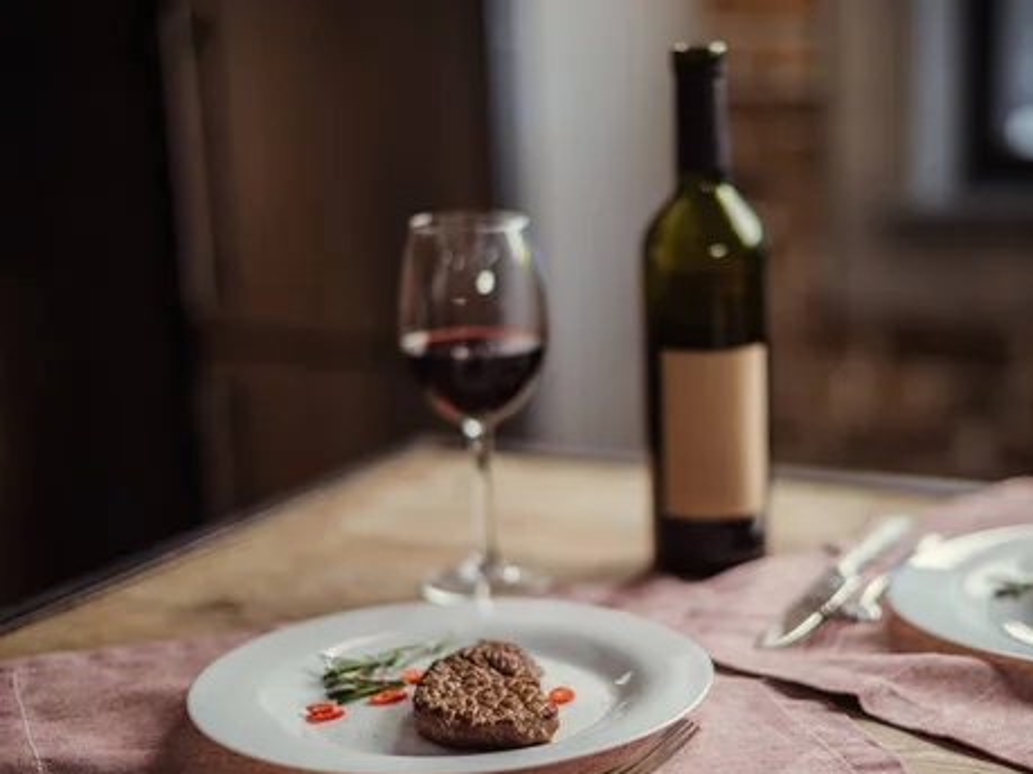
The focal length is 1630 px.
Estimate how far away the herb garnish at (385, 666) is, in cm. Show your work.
Opposite edges: (323, 662), (452, 644)
Actual size ≈ 7.9 cm
Size in pixels = √((452 − 323)² + (662 − 644)²) = 130 px
Depth = focal length × actual size / size in pixels = 1630 × 7.9 / 130 = 99.1 cm
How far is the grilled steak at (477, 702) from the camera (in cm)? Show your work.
Opposite edges: (412, 706), (557, 707)
Actual size ≈ 7.8 cm
Size in pixels = √((557 − 412)² + (707 − 706)²) = 145 px
Depth = focal length × actual size / size in pixels = 1630 × 7.8 / 145 = 87.7 cm
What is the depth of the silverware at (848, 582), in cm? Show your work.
Opposite edges: (772, 649), (904, 517)
Actual size ≈ 12.7 cm
Size in pixels = √((904 − 772)² + (649 − 517)²) = 187 px
Depth = focal length × actual size / size in pixels = 1630 × 12.7 / 187 = 110.7 cm
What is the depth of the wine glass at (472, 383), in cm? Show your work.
Opposite edges: (470, 211), (470, 600)
Actual size ≈ 28.9 cm
Size in pixels = 600 − 211 = 389 px
Depth = focal length × actual size / size in pixels = 1630 × 28.9 / 389 = 121.1 cm
